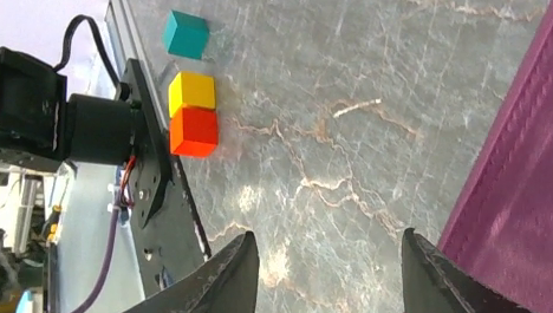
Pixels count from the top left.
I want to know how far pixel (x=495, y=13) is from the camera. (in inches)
About 6.6 in.
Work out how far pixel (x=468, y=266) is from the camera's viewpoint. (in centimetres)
The depth is 16.1 cm.
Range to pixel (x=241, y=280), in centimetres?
Maybe 11.8 cm.
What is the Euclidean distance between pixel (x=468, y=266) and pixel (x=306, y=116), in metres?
Roughly 0.127 m in a straight line.
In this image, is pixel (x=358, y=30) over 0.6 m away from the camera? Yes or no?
no
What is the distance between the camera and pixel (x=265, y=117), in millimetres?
That's 305 mm.
